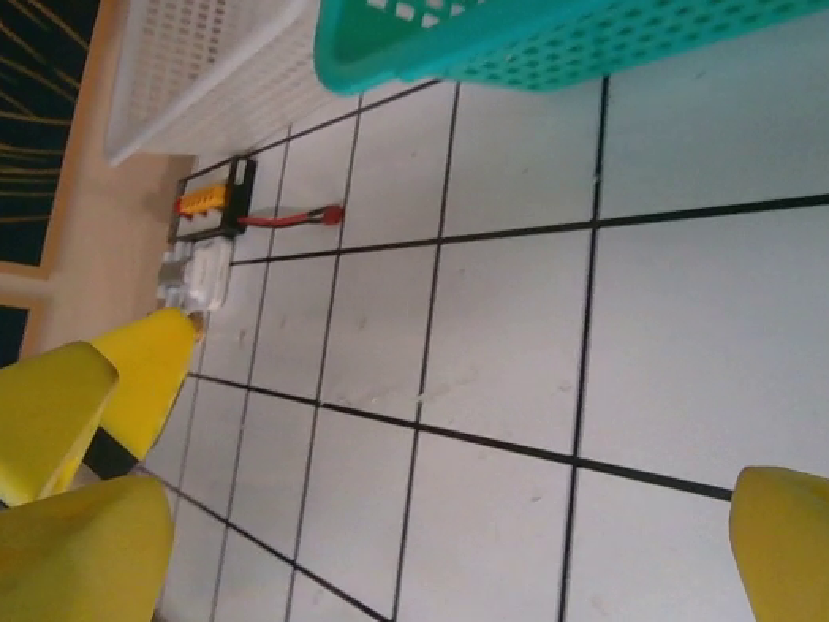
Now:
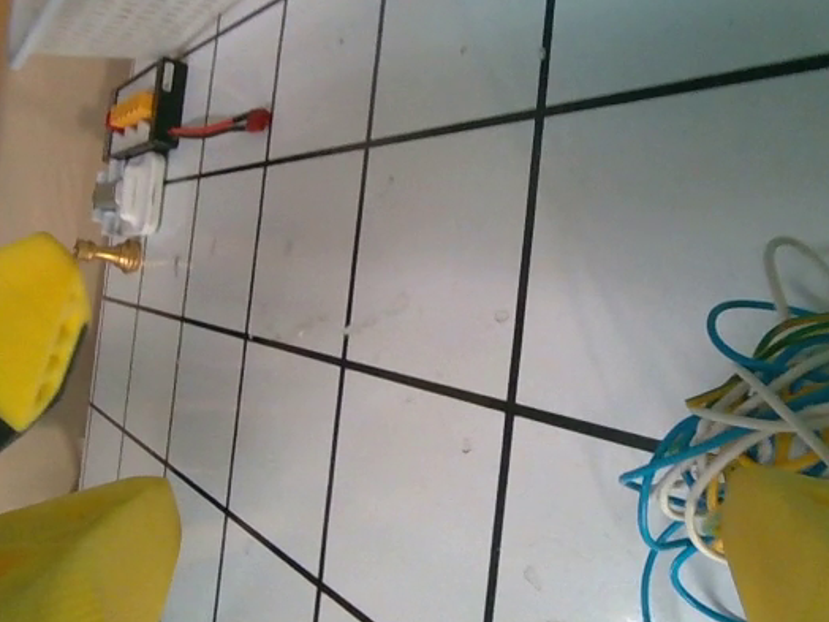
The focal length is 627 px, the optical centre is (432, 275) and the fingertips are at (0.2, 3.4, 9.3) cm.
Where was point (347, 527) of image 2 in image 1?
[420, 571]
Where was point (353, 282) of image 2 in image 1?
[426, 357]
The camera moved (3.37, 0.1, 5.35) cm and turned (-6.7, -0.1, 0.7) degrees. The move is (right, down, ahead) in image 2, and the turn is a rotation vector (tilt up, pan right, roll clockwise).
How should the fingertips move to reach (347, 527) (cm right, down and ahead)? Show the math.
Same point in image 1: (420, 571)
Lens distortion: small
With the camera's turn undone = (420, 571) rotated by (6.7, 0.1, -0.7) degrees = (425, 486)
Disparity in x = 425 - 347 = 78 px
Pixels from centre = 425 - 432 = -7 px
Depth = (focal length * move right - pixels from centre * move ahead) / disparity = (627 * 3.37 - (-7) * 5.35) / 78 = (2112.99 - (-37.45)) / 78 = 2150.44 / 78 = 27.6 cm
Right of the camera = (x - centre x) * depth / focal length = (347 - 432) * 27.6 / 627 = -3.7 cm
Down from the camera = (y - centre y) * depth / focal length = (527 - 275) * 27.6 / 627 = 11.1 cm
From the fingertips = (right, down, depth) - fingertips = (-3.7, 11.1, 27.6) - (0.2, 3.4, 9.3) = (-3.9, 7.7, 18.3) cm
Would the fingertips close on that exact spot? no
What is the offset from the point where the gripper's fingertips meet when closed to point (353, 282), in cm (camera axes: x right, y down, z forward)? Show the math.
Same point in image 1: (426, 357)
Lens distortion: small
With the camera's turn undone = (426, 357) rotated by (6.7, 0.1, -0.7) degrees = (428, 283)
Disparity in x = 428 - 353 = 75 px
Pixels from centre = 428 - 432 = -4 px
Depth = (focal length * move right - pixels from centre * move ahead) / disparity = (627 * 3.37 - (-4) * 5.35) / 75 = (2112.99 - (-21.4)) / 75 = 2134.39 / 75 = 28.5 cm
Right of the camera = (x - centre x) * depth / focal length = (353 - 432) * 28.5 / 627 = -3.6 cm
Down from the camera = (y - centre y) * depth / focal length = (282 - 275) * 28.5 / 627 = 0.3 cm
From the fingertips = (right, down, depth) - fingertips = (-3.6, 0.3, 28.5) - (0.2, 3.4, 9.3) = (-3.8, -3.1, 19.2) cm
Would the fingertips close on that exact spot? no
